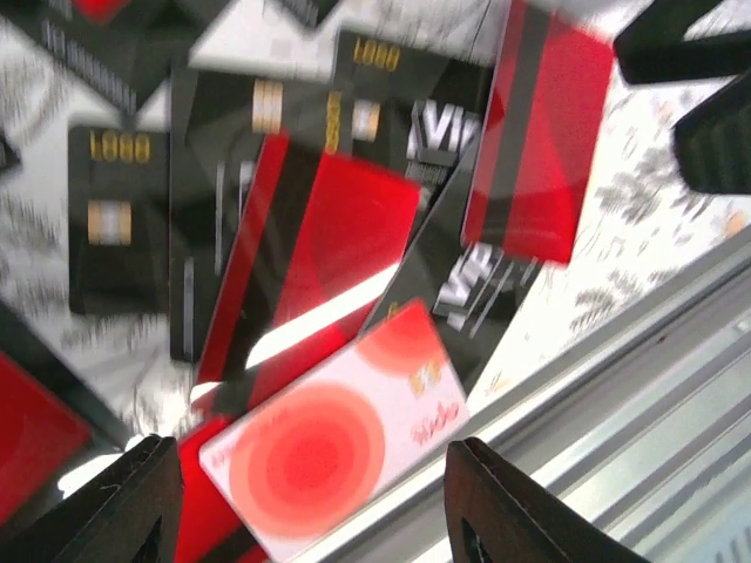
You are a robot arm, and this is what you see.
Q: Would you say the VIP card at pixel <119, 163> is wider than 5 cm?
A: nope
